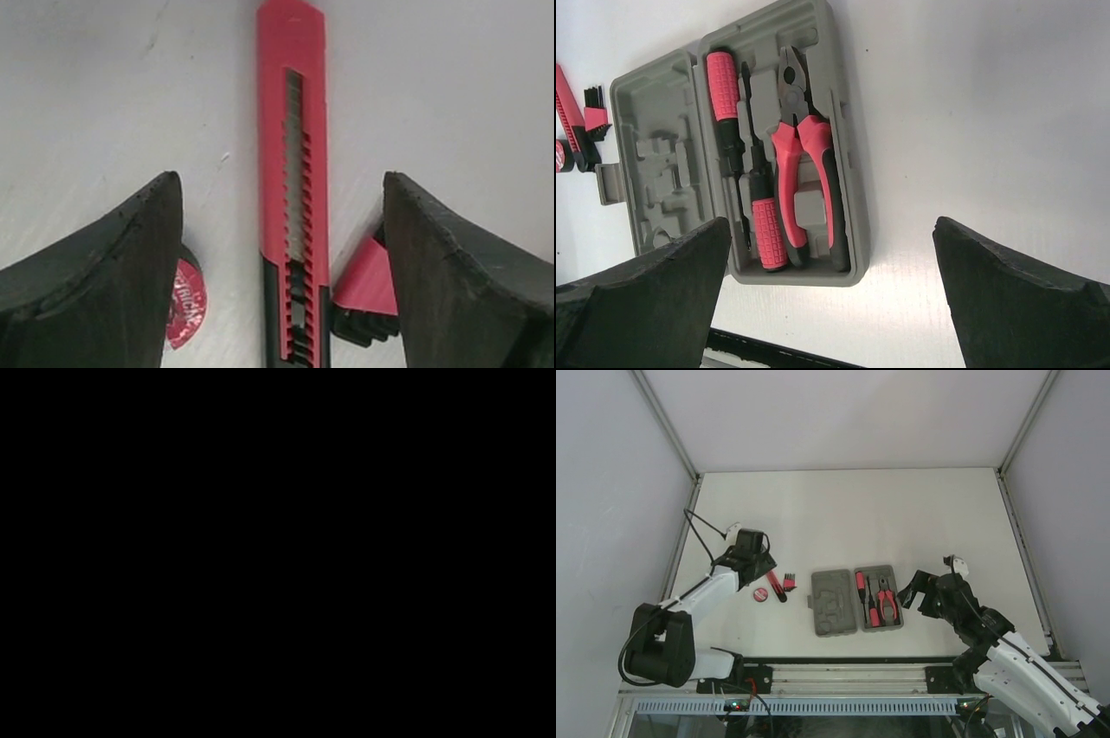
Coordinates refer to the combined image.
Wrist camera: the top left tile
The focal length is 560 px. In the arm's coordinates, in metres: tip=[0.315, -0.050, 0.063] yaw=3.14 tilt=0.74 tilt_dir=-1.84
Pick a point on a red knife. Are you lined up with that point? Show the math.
Red knife: at (292, 133)
Where the gripper would land, going straight down: (254, 153)
Gap right in the picture ≈ 0.013 m
Gap up in the picture ≈ 0.006 m
Picture right, in the arm's axes = (cos(yaw), sin(yaw)) = (cos(3.14), sin(3.14)) = (-1.000, 0.002)
Picture up, in the arm's axes = (-sin(yaw), cos(yaw)) = (-0.002, -1.000)
Move = gap right × picture right + gap up × picture up = 0.013 × (-1.000, 0.002) + 0.006 × (-0.002, -1.000) = (-0.013, -0.006) m
Goal = tip + move = (0.315, -0.050) + (-0.013, -0.006) = (0.302, -0.056) m
Distance to move = √((-0.013)² + (-0.006)²) = 0.014 m
Lined up (within 0.02 m)? 0.014 < 0.02, so yes
